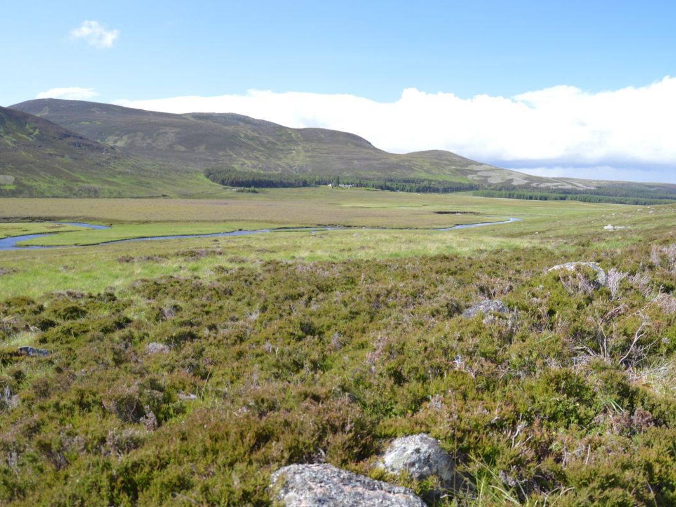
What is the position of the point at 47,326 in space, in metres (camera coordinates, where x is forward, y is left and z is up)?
(11.82, 8.88, -2.23)

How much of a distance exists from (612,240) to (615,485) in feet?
78.8

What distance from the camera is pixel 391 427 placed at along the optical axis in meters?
5.17

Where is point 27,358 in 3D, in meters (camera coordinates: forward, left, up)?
(9.04, 7.26, -2.46)

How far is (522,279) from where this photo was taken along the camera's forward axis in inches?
460

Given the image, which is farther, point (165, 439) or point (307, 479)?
point (165, 439)

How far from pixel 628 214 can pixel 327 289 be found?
2793 inches

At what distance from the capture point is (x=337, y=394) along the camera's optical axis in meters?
6.12

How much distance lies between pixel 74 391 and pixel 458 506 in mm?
6709

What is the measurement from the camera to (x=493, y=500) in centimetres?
420

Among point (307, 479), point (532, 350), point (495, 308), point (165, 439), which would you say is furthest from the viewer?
point (495, 308)

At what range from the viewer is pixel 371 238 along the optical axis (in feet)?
121

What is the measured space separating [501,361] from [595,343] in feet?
7.12

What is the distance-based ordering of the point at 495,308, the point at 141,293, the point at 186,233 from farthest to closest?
the point at 186,233
the point at 141,293
the point at 495,308

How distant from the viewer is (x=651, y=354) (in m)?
7.04

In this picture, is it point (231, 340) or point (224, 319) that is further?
point (224, 319)

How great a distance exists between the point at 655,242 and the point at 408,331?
15.4 meters

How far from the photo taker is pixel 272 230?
237ft

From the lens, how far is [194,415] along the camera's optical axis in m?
5.68

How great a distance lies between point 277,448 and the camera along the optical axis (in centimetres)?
466

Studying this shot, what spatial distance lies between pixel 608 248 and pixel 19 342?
24636 millimetres

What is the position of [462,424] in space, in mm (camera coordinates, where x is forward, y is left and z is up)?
(4965, -1617, -2221)

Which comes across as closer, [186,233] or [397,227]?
[186,233]
